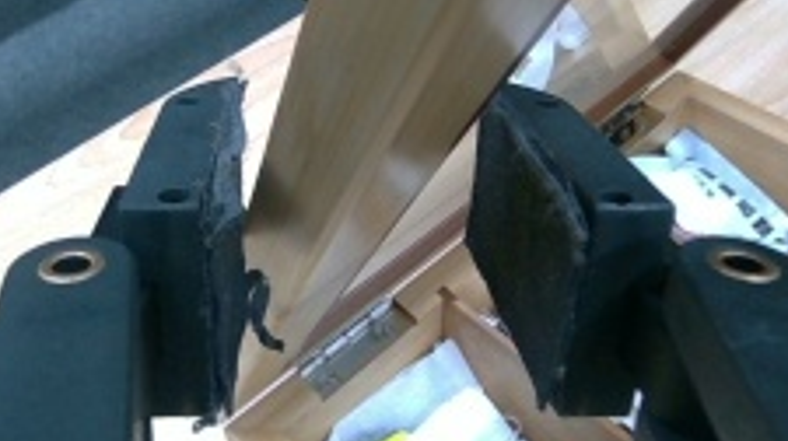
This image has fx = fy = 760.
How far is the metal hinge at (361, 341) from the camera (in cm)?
23.8
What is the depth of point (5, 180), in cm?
138.0
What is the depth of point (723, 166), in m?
0.293
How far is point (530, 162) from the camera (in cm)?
9.0
